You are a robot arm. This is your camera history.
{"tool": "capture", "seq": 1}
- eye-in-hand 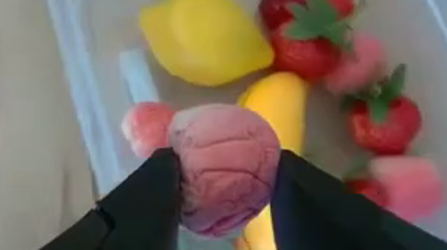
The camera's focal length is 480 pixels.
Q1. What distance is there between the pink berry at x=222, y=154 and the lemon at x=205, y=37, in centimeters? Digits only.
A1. 12.2

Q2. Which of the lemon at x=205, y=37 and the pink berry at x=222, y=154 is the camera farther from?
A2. lemon

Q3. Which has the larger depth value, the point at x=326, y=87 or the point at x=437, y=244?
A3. point at x=326, y=87

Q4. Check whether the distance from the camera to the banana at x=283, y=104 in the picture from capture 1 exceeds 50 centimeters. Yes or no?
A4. no

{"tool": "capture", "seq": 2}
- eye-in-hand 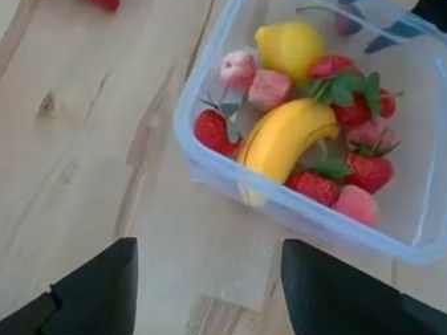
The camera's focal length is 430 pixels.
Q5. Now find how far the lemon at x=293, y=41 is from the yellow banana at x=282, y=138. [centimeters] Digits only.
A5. 7.4

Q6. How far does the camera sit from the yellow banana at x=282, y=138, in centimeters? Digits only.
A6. 28.1

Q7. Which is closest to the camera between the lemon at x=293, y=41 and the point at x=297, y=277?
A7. point at x=297, y=277

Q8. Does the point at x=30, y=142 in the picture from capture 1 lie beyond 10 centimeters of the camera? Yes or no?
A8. yes

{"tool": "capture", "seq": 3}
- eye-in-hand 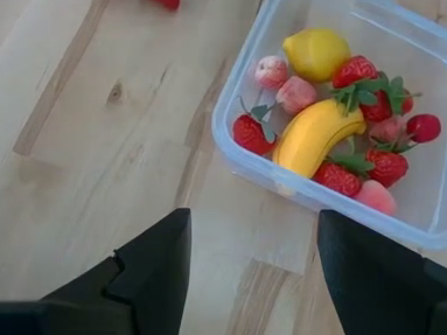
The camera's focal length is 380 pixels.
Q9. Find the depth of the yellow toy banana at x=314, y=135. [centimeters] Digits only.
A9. 26.7

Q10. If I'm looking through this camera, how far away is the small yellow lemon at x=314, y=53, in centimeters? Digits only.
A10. 28.8

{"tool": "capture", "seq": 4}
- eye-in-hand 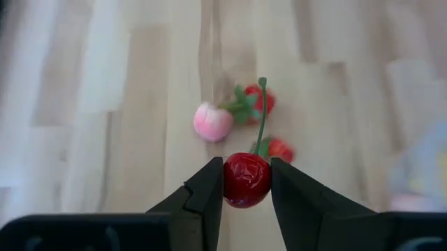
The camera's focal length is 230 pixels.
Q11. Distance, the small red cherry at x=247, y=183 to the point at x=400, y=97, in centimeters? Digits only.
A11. 20.7

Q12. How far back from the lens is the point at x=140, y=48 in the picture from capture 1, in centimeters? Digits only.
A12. 23.5

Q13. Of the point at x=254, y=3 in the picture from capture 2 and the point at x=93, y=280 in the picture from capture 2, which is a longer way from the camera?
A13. point at x=254, y=3 in the picture from capture 2

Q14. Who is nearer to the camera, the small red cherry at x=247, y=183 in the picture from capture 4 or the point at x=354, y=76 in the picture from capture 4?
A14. small red cherry at x=247, y=183 in the picture from capture 4

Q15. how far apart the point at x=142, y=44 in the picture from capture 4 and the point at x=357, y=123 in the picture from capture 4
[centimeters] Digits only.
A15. 22.7

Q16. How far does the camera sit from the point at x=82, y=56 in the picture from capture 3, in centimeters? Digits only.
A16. 28.7

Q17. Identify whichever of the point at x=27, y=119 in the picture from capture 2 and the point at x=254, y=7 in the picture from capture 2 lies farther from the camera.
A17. point at x=254, y=7 in the picture from capture 2

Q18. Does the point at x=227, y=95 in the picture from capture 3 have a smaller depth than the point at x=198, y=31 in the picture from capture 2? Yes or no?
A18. yes

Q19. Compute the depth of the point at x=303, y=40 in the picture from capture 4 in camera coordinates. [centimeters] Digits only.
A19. 23.3

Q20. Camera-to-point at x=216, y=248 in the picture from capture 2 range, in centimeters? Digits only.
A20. 27.6

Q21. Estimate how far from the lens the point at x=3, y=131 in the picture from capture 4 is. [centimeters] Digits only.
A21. 21.0

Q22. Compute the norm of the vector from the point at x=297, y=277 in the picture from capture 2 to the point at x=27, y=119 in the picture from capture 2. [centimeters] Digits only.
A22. 22.7

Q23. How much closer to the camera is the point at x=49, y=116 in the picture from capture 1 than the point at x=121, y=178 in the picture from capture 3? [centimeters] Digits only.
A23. 4.7

